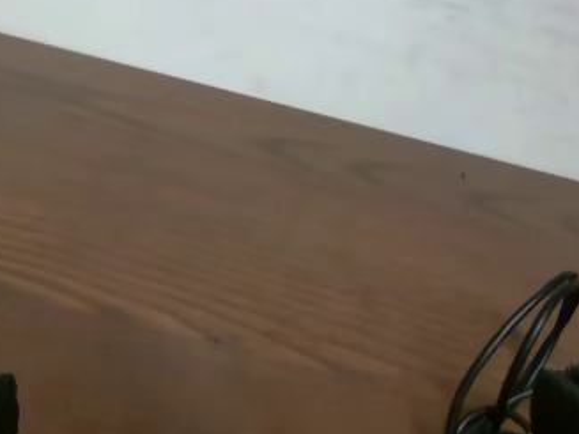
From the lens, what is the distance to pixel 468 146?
625 millimetres

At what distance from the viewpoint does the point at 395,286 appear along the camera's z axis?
400mm

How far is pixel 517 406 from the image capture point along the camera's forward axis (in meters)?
0.30

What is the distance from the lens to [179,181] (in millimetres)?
447

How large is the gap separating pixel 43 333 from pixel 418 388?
206mm

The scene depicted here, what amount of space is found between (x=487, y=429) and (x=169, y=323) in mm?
176

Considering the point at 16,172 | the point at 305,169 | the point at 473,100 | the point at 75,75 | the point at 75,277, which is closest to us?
the point at 75,277

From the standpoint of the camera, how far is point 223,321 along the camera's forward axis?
1.105 ft

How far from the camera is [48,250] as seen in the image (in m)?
0.35

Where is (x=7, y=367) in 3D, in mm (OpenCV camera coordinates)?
(-137, 73, 278)

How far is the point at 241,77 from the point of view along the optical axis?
602 mm

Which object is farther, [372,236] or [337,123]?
[337,123]

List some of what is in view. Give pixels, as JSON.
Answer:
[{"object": "cables", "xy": [510, 388]}]

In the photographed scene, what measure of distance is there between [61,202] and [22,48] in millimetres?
282

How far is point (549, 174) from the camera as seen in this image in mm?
618

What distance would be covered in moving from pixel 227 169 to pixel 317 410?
0.24m

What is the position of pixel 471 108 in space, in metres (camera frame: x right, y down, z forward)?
(0.190, -0.114, 0.602)

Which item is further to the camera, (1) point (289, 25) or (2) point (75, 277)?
(1) point (289, 25)
